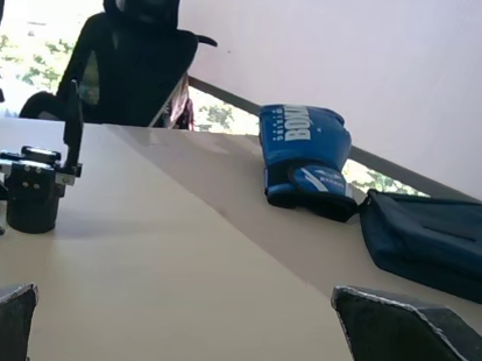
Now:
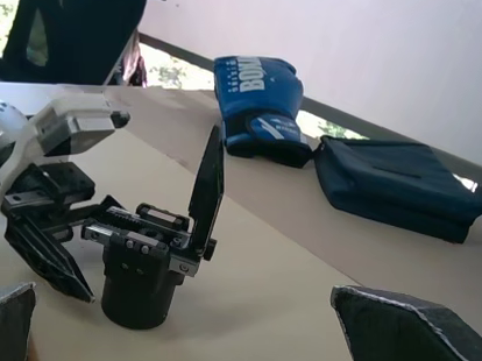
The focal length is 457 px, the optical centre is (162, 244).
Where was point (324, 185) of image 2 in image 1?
[369, 243]
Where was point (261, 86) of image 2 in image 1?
[307, 136]
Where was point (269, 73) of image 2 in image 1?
[316, 123]
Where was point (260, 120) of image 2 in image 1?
[303, 170]
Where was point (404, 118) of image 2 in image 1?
[459, 174]
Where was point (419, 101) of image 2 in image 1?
[477, 158]
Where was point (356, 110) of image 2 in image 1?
[408, 163]
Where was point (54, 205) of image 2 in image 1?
moved
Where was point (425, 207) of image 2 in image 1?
[480, 274]
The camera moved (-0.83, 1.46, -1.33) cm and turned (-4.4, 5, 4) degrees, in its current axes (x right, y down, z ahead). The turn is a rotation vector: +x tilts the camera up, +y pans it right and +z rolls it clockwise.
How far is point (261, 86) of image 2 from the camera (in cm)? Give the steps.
Same point in image 1: (307, 136)
Lens distortion: small
Without the rotation = (307, 136) rotated by (4.4, -5, -4) degrees = (258, 93)
Shift in y = 93 - 86 = 7 px, too small to triangulate
Depth by eye ≈ 74.4 cm
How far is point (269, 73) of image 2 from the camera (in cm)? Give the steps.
Same point in image 1: (316, 123)
Lens distortion: small
Without the rotation = (316, 123) rotated by (4.4, -5, -4) degrees = (266, 79)
Shift in y = 79 - 73 = 6 px, too small to triangulate
Depth by eye ≈ 76.2 cm
